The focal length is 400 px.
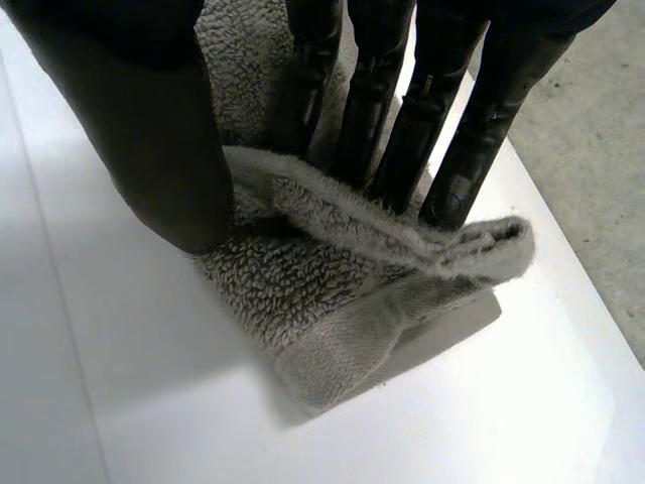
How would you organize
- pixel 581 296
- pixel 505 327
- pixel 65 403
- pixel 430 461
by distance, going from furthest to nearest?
pixel 581 296 > pixel 505 327 > pixel 430 461 > pixel 65 403

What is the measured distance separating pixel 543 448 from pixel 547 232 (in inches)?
11.70

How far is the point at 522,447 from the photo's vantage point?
20.4cm

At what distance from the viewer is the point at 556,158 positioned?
1.627 ft

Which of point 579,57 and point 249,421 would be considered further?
point 579,57

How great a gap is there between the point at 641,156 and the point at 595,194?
58mm

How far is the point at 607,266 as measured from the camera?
1.551 feet

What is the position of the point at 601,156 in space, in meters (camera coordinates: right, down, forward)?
(0.334, -0.097, 0.466)

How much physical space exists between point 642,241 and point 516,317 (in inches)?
11.70

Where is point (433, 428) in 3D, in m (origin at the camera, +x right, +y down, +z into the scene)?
(0.049, 0.080, 0.167)

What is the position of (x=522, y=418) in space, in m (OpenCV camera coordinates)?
(0.112, 0.099, 0.216)

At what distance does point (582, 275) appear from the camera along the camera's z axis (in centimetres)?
46.1

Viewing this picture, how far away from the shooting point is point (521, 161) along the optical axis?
1.711 ft

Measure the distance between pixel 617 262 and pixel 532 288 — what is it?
230 mm

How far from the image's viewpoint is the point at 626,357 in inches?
16.89

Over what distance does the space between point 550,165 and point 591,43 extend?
0.14 meters

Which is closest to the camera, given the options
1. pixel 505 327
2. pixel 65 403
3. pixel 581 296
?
pixel 65 403

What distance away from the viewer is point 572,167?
1.593 ft

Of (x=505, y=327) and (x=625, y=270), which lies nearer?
(x=505, y=327)

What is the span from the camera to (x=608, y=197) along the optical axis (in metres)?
0.47

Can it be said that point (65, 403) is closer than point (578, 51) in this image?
Yes

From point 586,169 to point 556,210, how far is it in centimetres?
5.7

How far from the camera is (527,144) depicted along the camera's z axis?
0.52 meters
